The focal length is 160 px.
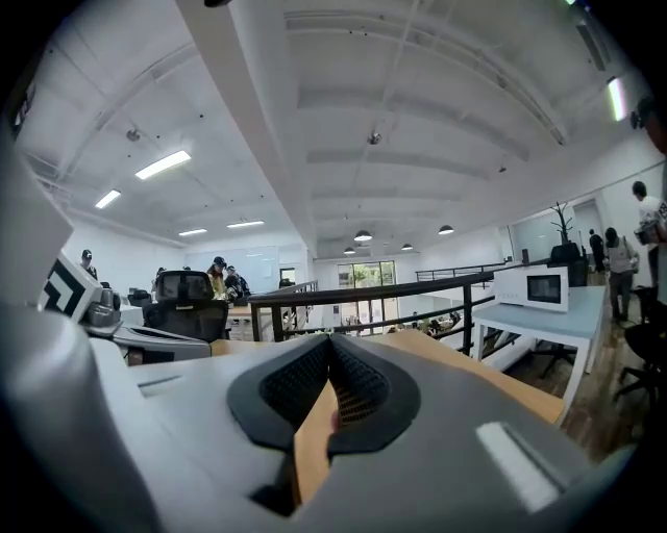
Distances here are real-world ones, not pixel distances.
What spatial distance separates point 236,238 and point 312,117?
5078 millimetres

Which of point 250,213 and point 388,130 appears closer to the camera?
point 388,130

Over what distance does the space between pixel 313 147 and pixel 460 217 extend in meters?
5.969

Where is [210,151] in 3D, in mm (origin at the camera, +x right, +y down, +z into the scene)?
(-2528, -2266, 2324)

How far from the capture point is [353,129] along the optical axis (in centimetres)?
241.8

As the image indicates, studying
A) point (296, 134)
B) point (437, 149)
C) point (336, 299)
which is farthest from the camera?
point (437, 149)

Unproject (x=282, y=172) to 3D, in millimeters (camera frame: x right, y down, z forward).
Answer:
(-533, -945, 1483)

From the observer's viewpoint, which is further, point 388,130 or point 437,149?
point 437,149

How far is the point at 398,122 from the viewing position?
2.172 m

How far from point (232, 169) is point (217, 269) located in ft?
8.238

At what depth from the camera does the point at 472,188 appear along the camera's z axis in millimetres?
4065

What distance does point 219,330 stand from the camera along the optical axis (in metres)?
0.867

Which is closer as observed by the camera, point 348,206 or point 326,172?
point 326,172

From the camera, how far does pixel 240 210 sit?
4866 mm

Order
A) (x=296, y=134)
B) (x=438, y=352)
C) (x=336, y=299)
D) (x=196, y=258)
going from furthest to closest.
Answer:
1. (x=196, y=258)
2. (x=296, y=134)
3. (x=336, y=299)
4. (x=438, y=352)

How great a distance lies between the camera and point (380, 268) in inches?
265.38

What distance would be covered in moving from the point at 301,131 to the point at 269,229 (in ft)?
13.027

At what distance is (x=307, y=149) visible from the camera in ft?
9.413

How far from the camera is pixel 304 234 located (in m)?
4.160

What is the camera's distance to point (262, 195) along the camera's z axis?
442.3cm

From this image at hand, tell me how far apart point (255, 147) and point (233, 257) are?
533.1cm

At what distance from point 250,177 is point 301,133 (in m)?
1.892

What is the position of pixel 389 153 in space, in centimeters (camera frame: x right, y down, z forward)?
(124.9, -245.7, 304.5)
